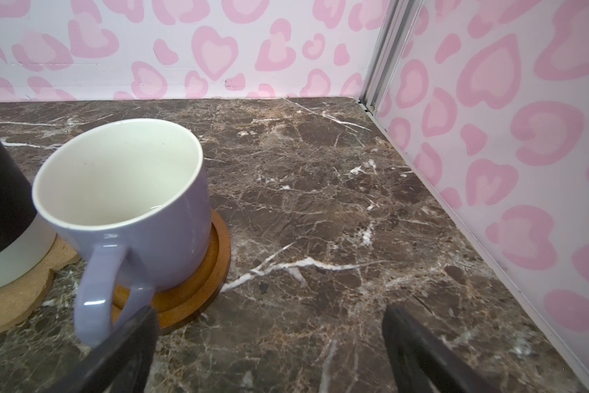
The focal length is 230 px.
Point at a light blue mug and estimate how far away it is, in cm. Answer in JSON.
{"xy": [122, 186], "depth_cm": 17.6}
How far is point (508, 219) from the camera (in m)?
0.265
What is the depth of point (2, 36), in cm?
32.8
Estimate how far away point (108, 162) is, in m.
0.164
